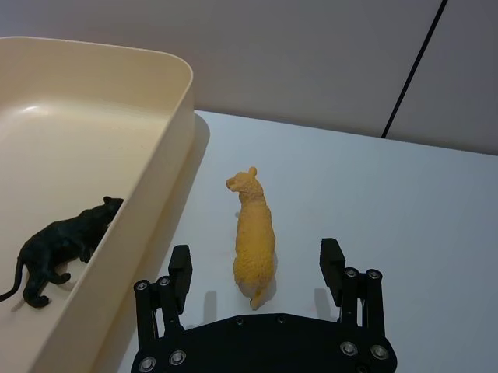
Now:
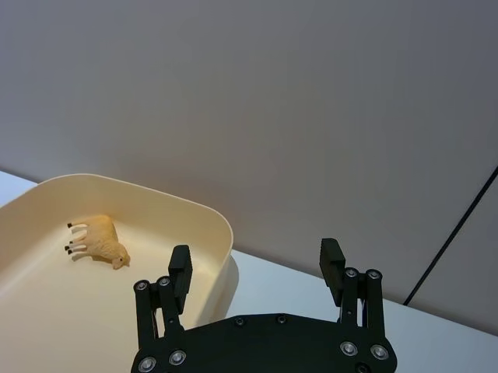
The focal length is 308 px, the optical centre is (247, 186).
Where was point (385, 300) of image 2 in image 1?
[362, 135]
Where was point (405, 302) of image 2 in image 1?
[382, 134]
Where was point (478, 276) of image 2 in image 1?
[454, 83]
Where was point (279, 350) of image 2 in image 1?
on the gripper
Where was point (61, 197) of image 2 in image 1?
out of view
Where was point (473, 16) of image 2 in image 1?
out of view
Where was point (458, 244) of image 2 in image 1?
[434, 45]
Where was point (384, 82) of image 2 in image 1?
out of view
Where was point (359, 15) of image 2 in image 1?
out of view
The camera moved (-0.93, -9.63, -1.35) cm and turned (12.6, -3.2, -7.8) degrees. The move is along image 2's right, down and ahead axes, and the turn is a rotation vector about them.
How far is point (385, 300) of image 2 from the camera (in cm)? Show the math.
In image 1: (362, 135)
Lens distortion: small
Without the rotation = (362, 135) rotated by (-12.6, 3.2, 7.8) degrees = (383, 220)
Shift in y = 220 - 300 = -80 px
Pixels from centre = 220 - 186 = 34 px
Depth = (focal length * move down - pixels from centre * move ahead) / shift = (308 * (-9.63) - 34 * (-1.35)) / (-80) = (-2966.04 - (-45.9)) / (-80) = -2920.14 / (-80) = 36.5 cm
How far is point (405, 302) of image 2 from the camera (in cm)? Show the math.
In image 1: (382, 134)
Lens distortion: small
Without the rotation = (382, 134) rotated by (-12.6, 3.2, 7.8) degrees = (403, 222)
Shift in y = 222 - 302 = -80 px
Pixels from centre = 222 - 186 = 36 px
Depth = (focal length * move down - pixels from centre * move ahead) / shift = (308 * (-9.63) - 36 * (-1.35)) / (-80) = (-2966.04 - (-48.6)) / (-80) = -2917.44 / (-80) = 36.5 cm
